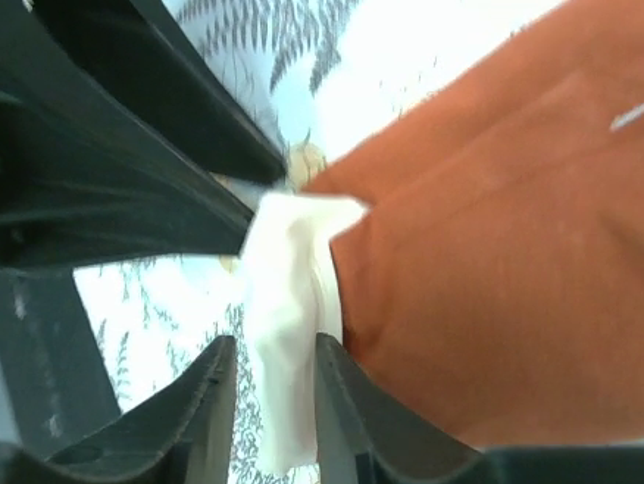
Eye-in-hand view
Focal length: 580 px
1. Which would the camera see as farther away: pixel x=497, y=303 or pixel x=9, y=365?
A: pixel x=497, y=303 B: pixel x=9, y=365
B
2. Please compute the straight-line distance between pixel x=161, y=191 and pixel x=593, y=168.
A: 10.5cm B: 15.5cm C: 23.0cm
A
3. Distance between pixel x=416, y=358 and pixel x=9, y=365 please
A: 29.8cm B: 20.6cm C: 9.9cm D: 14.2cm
A
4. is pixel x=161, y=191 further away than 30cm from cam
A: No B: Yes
A
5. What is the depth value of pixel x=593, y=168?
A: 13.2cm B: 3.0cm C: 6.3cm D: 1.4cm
A
